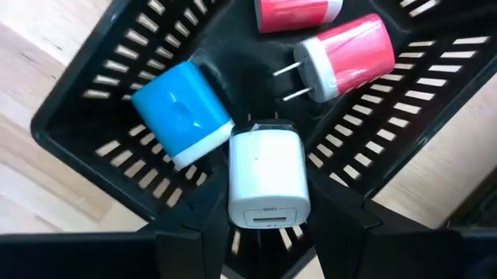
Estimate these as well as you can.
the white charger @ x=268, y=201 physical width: 2.8 centimetres
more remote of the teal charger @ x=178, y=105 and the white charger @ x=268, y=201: the teal charger
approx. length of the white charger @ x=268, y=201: 4.2 centimetres
